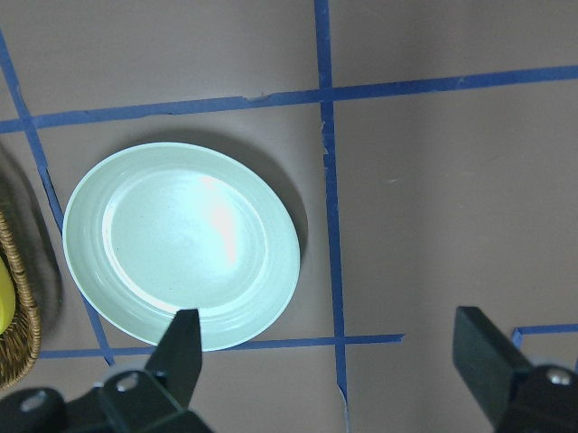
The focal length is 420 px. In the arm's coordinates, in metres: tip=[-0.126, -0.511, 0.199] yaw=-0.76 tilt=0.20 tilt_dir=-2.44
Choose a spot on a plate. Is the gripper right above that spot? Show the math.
Plate: at (173, 227)
Where the gripper would land: (319, 168)
Gap right in the image ≈ -0.125 m
Gap up in the image ≈ -0.050 m
Image right, in the arm's axes = (cos(yaw), sin(yaw)) = (cos(-0.76), sin(-0.76)) = (0.725, -0.689)
Image up, in the arm's axes = (-sin(yaw), cos(yaw)) = (0.689, 0.725)
Move = gap right × image right + gap up × image up = -0.125 × (0.725, -0.689) + (-0.050) × (0.689, 0.725) = (-0.125, 0.050) m
Goal = tip + move = (-0.126, -0.511) + (-0.125, 0.050) = (-0.251, -0.461) m
Distance to move = √((-0.125)² + 0.050²) = 0.135 m
Lined up (within 0.02 m)? 0.135 ≥ 0.02, so no
